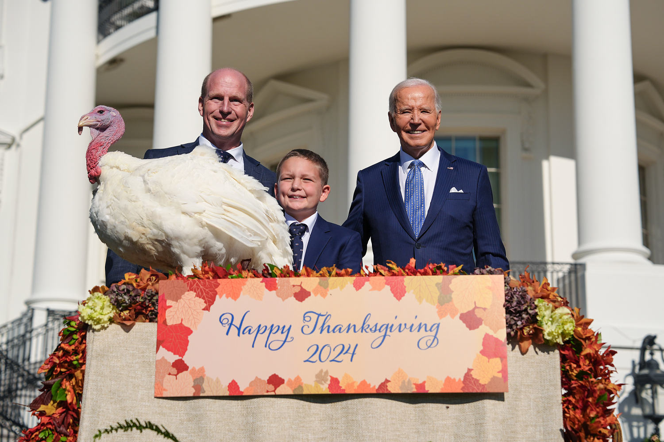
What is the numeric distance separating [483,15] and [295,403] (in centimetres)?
1219

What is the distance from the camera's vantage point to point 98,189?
339cm

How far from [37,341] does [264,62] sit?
6570mm

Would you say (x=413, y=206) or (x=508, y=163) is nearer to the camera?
(x=413, y=206)

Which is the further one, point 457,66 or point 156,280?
point 457,66

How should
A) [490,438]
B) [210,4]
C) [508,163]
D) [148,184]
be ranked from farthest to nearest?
[508,163]
[210,4]
[148,184]
[490,438]

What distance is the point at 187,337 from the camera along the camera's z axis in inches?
109

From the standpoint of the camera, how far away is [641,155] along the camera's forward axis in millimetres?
15375

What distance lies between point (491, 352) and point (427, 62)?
12.8 metres

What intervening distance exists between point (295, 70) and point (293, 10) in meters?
2.54

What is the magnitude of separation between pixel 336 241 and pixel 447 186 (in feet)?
1.98

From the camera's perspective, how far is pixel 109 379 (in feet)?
9.18

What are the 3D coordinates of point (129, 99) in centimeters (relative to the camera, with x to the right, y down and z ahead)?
(-425, -255, 1641)

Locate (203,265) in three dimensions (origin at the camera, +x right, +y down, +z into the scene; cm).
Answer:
(-48, 17, 289)

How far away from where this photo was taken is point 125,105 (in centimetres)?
1667

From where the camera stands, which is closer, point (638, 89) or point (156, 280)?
point (156, 280)

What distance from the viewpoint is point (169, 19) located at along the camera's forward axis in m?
12.0

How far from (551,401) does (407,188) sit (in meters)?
1.41

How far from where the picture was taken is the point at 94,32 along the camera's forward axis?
45.6 feet

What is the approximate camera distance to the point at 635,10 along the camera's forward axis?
1321 centimetres

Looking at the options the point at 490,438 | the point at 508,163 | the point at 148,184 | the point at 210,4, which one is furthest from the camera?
the point at 508,163

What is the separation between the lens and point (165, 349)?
2.77m

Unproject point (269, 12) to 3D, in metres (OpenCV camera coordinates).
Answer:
(-1.07, -3.56, 13.34)
